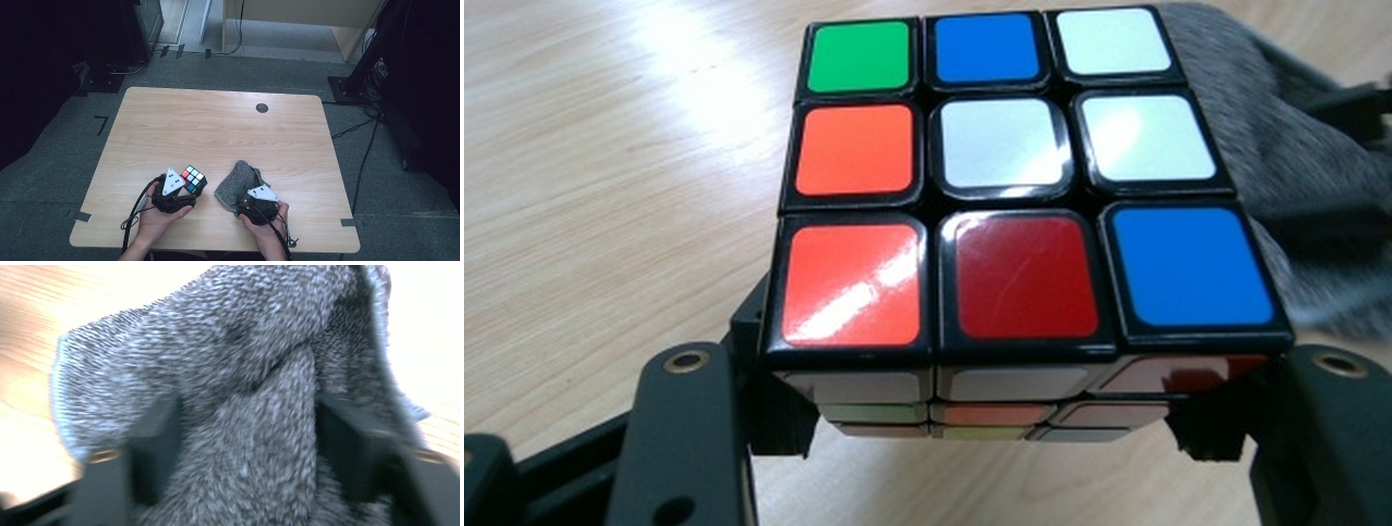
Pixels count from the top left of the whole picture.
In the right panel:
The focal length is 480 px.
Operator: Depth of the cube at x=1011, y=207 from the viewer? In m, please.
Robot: 0.071 metres
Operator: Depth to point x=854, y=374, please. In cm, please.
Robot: 6.2 centimetres
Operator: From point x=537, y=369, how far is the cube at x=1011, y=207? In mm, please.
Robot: 180 millimetres
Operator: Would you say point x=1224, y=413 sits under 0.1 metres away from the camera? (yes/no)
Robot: yes
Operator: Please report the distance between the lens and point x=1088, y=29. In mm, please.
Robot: 85 millimetres
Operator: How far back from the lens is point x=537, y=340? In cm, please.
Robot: 17.0 centimetres
